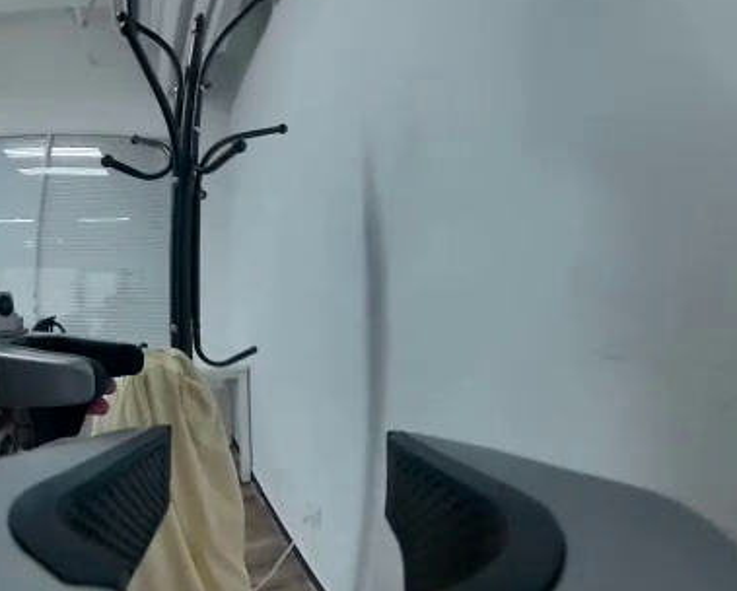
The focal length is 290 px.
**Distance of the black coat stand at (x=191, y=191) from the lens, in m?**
0.410

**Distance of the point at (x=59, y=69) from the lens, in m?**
1.068

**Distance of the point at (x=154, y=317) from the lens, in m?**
1.718

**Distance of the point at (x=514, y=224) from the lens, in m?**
0.425

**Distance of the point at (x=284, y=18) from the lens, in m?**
1.055

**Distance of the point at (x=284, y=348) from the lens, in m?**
1.099

